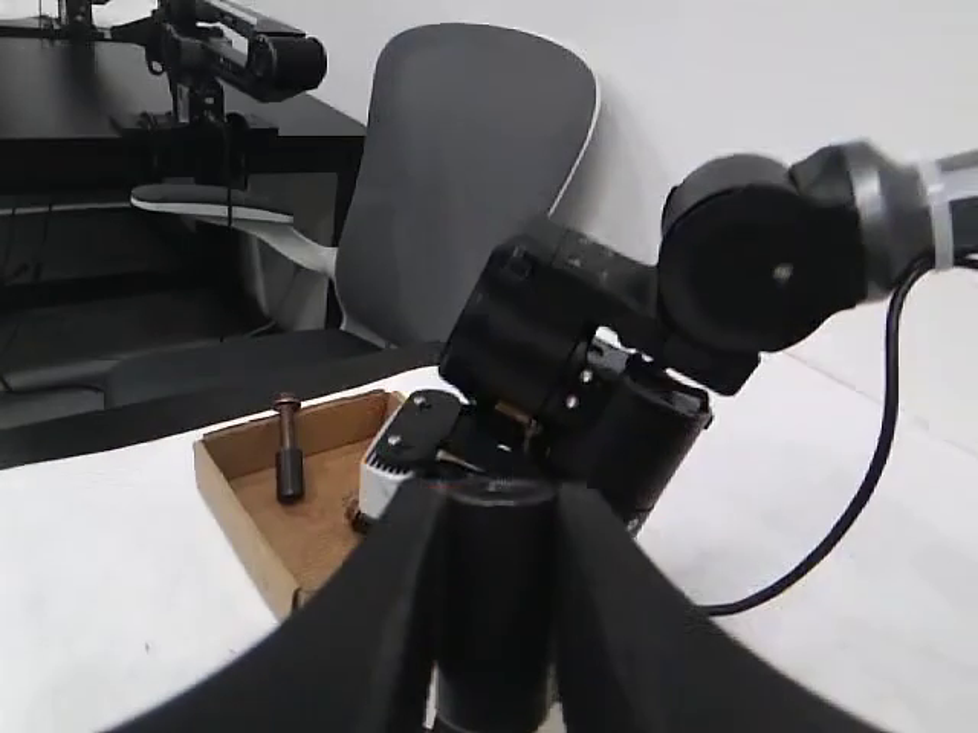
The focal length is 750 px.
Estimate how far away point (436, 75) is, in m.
1.146
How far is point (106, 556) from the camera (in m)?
0.446
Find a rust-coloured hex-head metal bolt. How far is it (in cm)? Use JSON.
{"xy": [291, 480], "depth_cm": 50.2}
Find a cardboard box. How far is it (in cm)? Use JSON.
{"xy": [291, 548], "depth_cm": 47.2}
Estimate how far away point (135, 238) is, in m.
2.320
